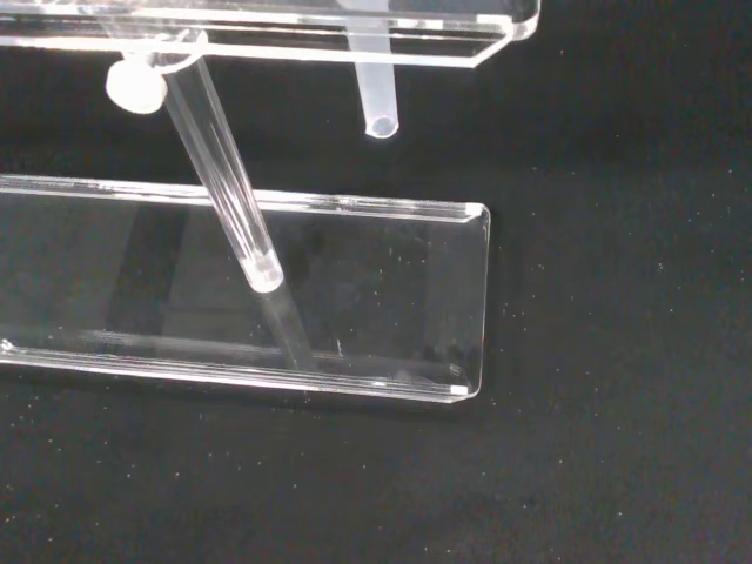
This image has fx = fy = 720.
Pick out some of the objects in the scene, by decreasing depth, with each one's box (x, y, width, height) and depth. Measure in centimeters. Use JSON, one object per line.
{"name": "clear acrylic rack", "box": [0, 0, 540, 403], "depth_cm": 33.1}
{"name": "translucent plastic tube", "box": [164, 59, 120, 234], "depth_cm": 22.2}
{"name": "translucent plastic tube", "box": [338, 0, 60, 139], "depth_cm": 20.3}
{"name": "white round cap", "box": [106, 59, 62, 55], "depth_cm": 18.3}

